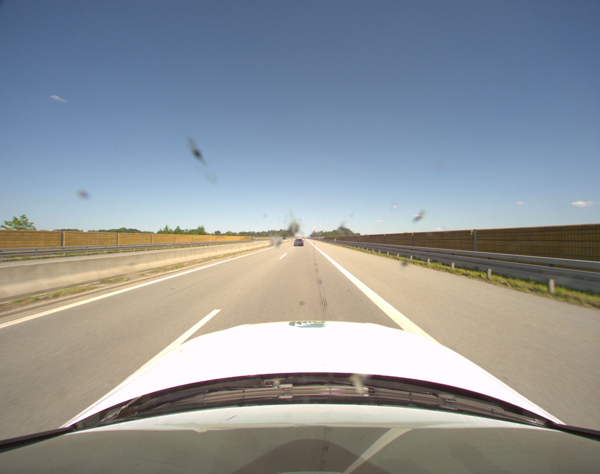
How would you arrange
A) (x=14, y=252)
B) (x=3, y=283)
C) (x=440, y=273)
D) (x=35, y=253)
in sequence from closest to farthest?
1. (x=3, y=283)
2. (x=440, y=273)
3. (x=14, y=252)
4. (x=35, y=253)

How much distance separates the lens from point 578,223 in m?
6.72

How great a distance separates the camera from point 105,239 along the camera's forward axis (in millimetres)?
25403

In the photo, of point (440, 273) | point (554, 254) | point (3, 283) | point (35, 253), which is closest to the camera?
point (3, 283)

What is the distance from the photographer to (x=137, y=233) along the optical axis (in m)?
30.2

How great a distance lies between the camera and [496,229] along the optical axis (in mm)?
9558

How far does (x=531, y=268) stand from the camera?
6.32 m

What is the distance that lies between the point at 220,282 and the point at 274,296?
2.83 metres

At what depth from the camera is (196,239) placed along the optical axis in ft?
152

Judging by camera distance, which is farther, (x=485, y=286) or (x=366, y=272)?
(x=366, y=272)

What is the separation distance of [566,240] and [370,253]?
13.8 meters

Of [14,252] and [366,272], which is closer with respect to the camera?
[366,272]

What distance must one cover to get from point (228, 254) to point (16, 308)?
1551cm

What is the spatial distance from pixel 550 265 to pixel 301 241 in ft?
111

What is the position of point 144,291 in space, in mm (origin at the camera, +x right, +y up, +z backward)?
(-4695, -1626, -6603)

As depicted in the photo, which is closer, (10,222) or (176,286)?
(176,286)

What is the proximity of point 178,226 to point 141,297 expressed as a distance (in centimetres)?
4871

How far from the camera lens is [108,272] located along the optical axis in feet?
27.5

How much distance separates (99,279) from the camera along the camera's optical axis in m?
7.86

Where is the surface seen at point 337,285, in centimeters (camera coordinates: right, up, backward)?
(106, -156, -707)

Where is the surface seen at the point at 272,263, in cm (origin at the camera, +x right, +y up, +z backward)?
(-195, -166, -1369)

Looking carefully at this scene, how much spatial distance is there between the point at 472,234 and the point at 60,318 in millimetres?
14626

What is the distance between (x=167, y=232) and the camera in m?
43.9
